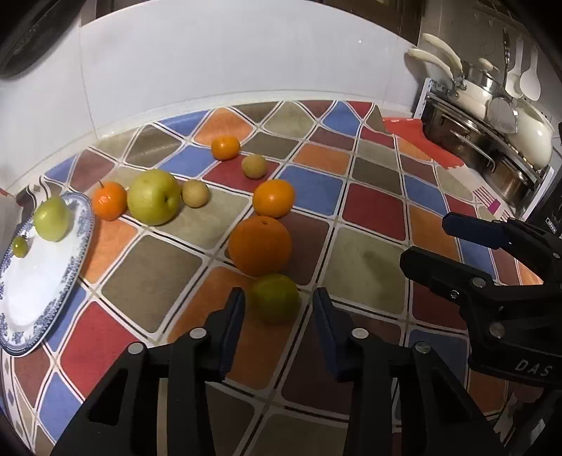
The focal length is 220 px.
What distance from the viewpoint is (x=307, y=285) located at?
0.488ft

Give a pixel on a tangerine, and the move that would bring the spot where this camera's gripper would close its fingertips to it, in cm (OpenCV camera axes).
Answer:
(226, 147), offset (-6.2, -14.2, 10.4)

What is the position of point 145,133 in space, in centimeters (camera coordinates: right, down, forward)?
(-18.9, -14.9, 23.7)

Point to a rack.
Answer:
(492, 140)

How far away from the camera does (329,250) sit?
170mm

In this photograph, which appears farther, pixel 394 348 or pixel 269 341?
pixel 269 341

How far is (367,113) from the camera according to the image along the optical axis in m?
0.366

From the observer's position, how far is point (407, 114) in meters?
0.443

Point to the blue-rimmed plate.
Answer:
(35, 281)

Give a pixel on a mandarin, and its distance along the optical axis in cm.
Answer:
[109,200], 15.9 cm

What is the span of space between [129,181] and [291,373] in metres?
0.270

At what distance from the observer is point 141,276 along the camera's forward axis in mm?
140

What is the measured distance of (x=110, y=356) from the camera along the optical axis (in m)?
0.096

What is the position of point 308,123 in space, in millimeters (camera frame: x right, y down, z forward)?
(51, -196, 331)

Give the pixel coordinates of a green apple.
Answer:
[52, 218]

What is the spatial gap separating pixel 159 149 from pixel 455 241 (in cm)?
40.5

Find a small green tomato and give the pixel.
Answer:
[20,247]

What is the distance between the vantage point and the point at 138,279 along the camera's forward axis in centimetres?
13.8

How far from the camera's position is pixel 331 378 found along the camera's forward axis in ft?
0.350

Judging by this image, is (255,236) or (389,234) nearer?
(255,236)

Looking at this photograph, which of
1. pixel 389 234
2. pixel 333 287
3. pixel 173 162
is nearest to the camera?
pixel 333 287

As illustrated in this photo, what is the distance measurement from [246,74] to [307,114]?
0.124 meters
